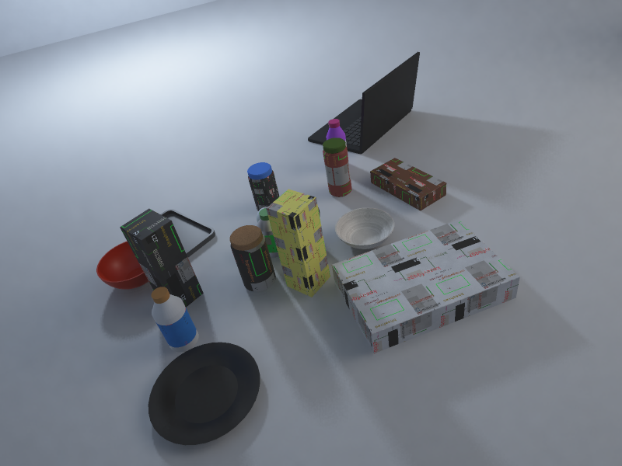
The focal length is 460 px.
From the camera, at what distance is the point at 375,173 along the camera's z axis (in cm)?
121.0

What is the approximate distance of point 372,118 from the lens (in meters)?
1.324

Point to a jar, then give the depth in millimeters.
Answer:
(253, 258), 929 millimeters

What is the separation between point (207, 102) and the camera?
187.3 cm

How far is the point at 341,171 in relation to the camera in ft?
3.820

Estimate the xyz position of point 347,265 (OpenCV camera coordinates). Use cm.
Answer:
(7.5, 6.5, 93.4)

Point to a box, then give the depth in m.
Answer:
[408, 183], 1.152 m

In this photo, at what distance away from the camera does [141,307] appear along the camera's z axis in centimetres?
101.3

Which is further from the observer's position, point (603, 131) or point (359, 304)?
point (603, 131)

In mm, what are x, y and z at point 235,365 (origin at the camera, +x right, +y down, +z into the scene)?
(-138, 244, 847)

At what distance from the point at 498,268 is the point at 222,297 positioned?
565 millimetres

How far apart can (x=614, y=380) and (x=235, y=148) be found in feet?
3.917

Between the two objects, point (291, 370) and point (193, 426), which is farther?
point (291, 370)

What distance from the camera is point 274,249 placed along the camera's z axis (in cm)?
105.9

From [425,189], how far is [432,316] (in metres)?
0.397

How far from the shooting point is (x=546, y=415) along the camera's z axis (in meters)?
0.700

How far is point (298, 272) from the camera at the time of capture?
93.1 centimetres

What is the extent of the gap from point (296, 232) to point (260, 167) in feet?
1.195

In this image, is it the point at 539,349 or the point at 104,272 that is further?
the point at 104,272
